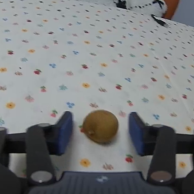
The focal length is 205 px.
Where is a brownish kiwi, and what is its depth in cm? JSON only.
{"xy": [100, 126], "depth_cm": 14.9}
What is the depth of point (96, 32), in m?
0.310
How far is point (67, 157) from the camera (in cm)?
14.1
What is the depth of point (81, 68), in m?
0.231
